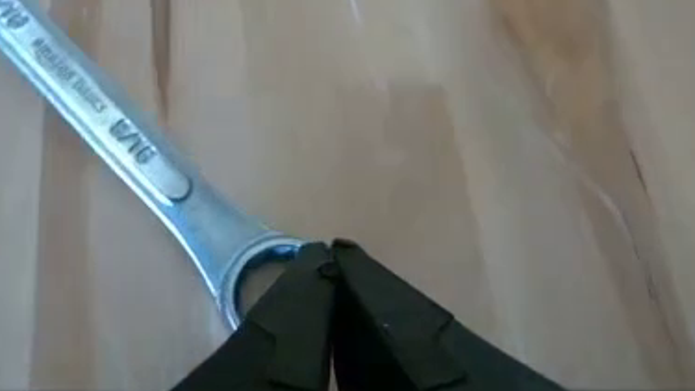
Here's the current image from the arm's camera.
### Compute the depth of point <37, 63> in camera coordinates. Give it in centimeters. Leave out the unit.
10

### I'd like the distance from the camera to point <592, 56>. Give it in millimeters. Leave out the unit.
119

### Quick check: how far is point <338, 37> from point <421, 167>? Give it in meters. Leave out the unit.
0.03

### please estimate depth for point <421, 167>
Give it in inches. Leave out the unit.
4

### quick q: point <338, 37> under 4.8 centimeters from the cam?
no

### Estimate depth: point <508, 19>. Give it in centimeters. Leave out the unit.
12

